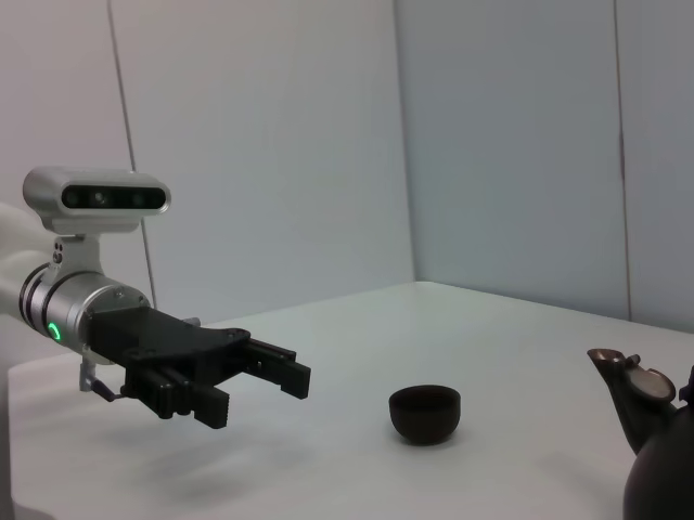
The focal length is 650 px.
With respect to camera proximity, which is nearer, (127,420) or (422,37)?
(127,420)

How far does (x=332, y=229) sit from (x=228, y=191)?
0.163m

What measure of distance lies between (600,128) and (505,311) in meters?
0.237

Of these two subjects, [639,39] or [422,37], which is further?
[422,37]

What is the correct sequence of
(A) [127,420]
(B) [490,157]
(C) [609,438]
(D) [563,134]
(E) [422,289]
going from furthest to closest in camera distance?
1. (E) [422,289]
2. (B) [490,157]
3. (D) [563,134]
4. (A) [127,420]
5. (C) [609,438]

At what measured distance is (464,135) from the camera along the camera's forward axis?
882mm

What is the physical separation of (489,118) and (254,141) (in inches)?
12.17

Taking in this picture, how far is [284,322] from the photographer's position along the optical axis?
0.852m

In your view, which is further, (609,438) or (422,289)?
(422,289)

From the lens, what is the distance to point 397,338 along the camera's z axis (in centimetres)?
73.2

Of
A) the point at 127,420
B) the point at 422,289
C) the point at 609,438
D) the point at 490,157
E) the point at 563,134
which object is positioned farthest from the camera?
the point at 422,289

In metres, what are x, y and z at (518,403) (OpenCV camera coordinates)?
(0.131, 0.114, 0.527)

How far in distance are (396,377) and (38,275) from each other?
1.028 feet

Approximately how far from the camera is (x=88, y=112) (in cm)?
78.0

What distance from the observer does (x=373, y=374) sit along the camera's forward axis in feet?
2.055

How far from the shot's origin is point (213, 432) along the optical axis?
529mm

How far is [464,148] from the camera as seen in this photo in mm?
887

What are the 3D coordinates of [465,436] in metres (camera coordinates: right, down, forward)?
(0.081, 0.127, 0.478)

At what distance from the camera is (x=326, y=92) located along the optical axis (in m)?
0.919

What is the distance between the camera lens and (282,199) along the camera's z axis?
907mm

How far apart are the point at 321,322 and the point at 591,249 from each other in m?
0.335

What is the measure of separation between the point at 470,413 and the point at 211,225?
0.476 metres

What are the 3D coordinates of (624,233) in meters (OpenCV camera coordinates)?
(0.289, -0.030, 0.708)
